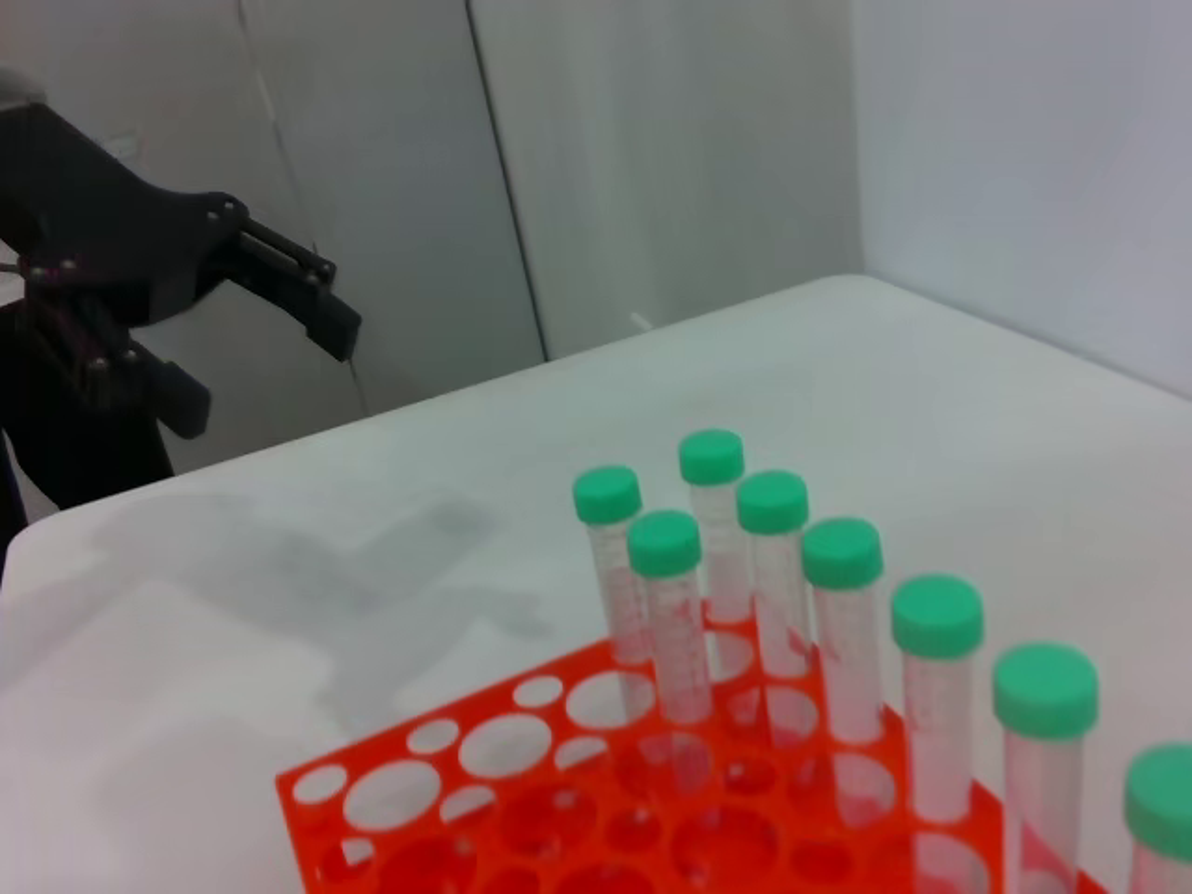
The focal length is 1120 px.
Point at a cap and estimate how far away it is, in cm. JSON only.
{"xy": [1045, 680], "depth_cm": 23.4}
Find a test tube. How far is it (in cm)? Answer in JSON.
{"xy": [937, 615], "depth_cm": 25.8}
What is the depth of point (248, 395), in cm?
186.4
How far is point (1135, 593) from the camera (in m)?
0.449
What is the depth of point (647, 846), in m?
0.325
